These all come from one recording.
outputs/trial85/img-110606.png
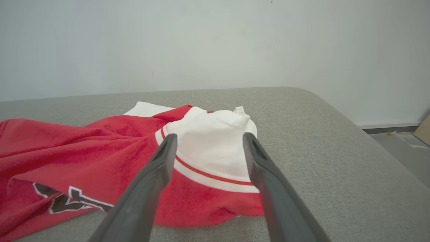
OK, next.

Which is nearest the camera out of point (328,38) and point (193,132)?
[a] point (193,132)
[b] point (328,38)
[a] point (193,132)
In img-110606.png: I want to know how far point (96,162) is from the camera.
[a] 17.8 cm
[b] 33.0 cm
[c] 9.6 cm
[a] 17.8 cm
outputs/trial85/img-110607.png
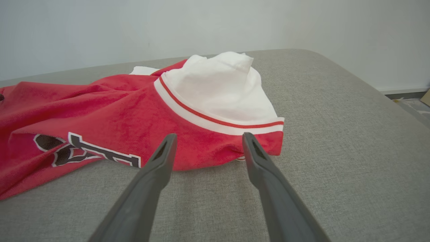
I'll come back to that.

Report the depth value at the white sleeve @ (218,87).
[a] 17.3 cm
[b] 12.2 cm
[a] 17.3 cm
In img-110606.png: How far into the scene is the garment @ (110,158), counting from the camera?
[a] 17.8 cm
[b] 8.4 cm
[a] 17.8 cm
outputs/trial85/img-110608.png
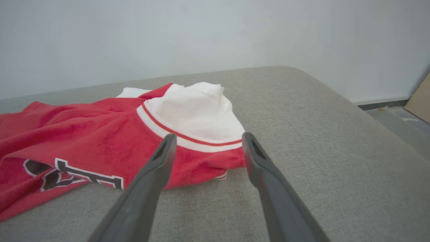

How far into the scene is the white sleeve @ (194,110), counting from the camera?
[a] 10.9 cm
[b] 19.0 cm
[b] 19.0 cm
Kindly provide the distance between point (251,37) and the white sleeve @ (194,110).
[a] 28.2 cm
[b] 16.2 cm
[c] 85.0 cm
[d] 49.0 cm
[d] 49.0 cm
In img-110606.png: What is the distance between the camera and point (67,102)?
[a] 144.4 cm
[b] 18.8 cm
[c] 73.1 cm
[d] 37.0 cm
[d] 37.0 cm
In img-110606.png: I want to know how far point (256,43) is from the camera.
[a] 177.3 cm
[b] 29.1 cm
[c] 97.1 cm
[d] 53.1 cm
[d] 53.1 cm
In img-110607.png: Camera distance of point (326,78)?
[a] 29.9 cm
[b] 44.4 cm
[a] 29.9 cm
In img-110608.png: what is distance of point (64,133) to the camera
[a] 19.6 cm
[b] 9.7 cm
[a] 19.6 cm
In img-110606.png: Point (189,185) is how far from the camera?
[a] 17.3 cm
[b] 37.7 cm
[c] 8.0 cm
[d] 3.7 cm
[a] 17.3 cm
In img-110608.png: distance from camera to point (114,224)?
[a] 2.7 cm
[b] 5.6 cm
[b] 5.6 cm
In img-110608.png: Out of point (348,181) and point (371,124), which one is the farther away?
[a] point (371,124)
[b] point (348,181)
[a] point (371,124)
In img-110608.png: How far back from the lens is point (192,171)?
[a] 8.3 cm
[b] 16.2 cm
[b] 16.2 cm
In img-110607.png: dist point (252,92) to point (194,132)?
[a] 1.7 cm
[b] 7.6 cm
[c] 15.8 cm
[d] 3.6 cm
[b] 7.6 cm
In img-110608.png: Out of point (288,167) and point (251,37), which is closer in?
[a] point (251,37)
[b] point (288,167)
[b] point (288,167)
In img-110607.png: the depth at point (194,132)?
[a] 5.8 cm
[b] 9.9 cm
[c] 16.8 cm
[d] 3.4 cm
[c] 16.8 cm
